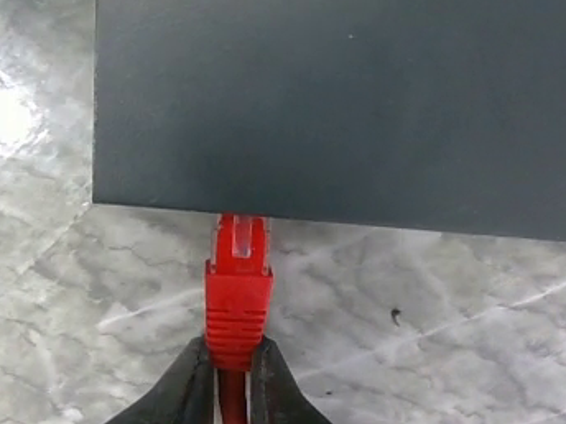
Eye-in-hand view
Distance from camera to the plug at (237, 301): does it exceed 6.5 centimeters?

yes

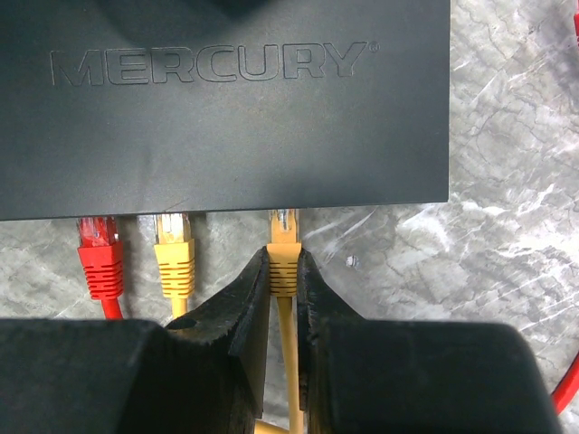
Distance from camera to the red plug at (98, 249): does it exceed 20 centimeters?

no

